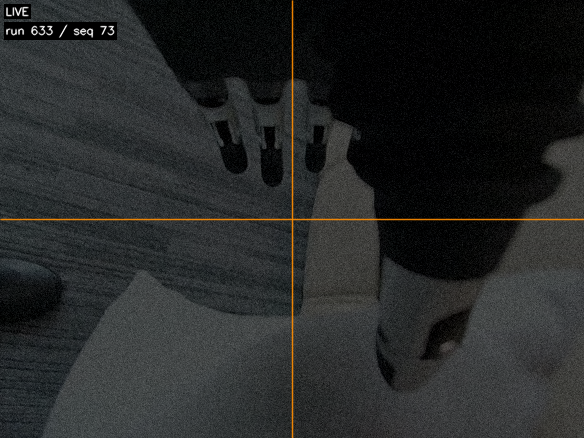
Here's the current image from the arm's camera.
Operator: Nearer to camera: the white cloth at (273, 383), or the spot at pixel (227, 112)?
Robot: The white cloth at (273, 383).
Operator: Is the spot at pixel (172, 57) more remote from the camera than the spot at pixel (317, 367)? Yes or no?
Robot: No.
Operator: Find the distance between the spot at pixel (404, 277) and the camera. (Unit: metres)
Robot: Approximately 0.070 meters.
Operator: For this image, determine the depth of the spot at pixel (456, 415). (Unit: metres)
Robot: Approximately 0.111 meters.
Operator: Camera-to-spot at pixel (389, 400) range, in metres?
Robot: Approximately 0.103 meters.
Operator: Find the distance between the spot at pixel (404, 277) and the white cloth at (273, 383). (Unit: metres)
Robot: Approximately 0.073 meters.
